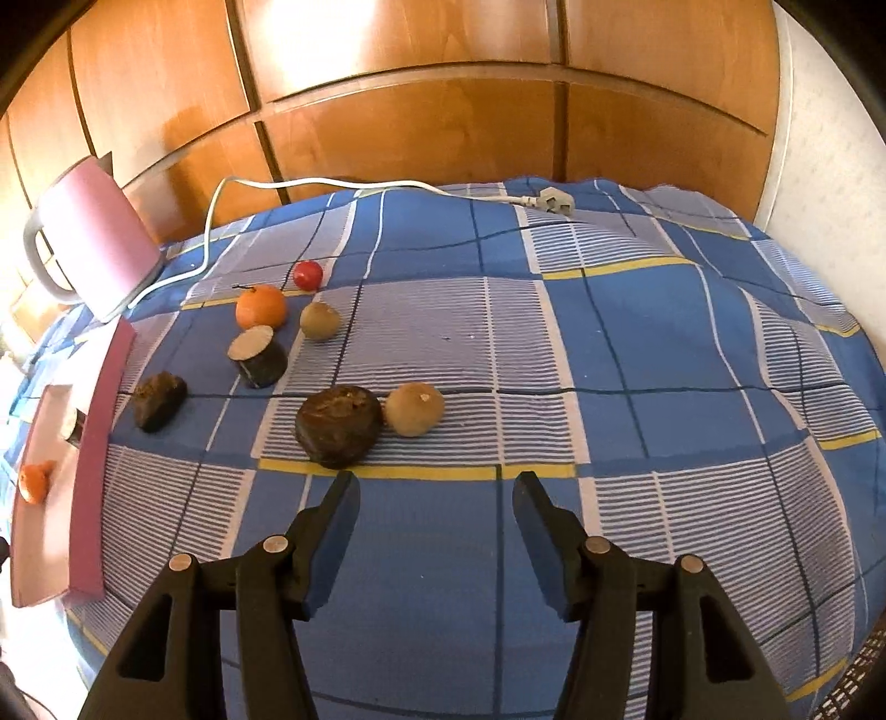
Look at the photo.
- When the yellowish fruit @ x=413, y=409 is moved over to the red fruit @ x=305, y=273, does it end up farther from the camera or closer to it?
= farther
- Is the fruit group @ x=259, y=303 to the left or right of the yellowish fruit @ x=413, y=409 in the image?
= left
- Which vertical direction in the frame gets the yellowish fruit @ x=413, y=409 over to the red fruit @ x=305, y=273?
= up
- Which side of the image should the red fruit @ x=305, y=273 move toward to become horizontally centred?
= right
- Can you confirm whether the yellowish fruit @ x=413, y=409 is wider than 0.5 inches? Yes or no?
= yes
